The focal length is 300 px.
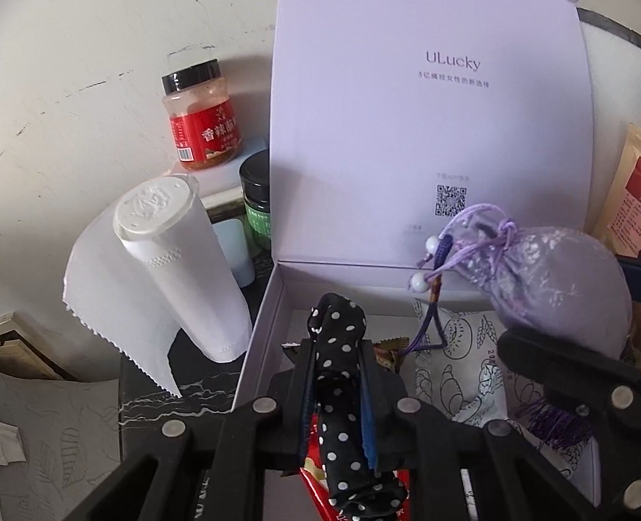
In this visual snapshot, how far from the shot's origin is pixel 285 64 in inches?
6.12

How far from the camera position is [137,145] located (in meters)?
0.288

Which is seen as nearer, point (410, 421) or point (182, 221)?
point (410, 421)

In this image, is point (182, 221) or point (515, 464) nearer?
point (515, 464)

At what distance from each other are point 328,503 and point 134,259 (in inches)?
6.05

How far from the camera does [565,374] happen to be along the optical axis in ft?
0.198

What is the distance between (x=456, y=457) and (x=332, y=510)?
0.096m

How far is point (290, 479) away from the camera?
14.7 centimetres

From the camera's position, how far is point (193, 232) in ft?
0.456

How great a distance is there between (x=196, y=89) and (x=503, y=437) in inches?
12.38

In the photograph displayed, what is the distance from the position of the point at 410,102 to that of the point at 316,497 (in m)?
0.218

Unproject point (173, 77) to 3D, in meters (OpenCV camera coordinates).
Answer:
(-0.138, -0.170, 0.214)

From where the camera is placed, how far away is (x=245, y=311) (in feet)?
0.685

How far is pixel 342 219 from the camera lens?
181mm

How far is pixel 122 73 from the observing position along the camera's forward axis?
224mm

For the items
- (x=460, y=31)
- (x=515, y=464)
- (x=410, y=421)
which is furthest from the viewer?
(x=460, y=31)

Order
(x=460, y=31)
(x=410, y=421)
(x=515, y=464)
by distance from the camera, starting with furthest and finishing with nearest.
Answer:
1. (x=460, y=31)
2. (x=410, y=421)
3. (x=515, y=464)

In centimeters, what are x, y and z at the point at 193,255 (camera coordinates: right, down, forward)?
(-6.5, -0.3, 14.4)

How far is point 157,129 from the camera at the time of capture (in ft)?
0.932

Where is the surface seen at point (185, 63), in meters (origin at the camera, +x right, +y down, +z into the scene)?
(-0.147, -0.210, 0.244)

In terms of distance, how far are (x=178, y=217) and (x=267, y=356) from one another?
0.321 feet

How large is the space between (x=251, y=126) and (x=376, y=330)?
0.851 feet

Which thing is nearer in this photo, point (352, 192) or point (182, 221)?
point (182, 221)
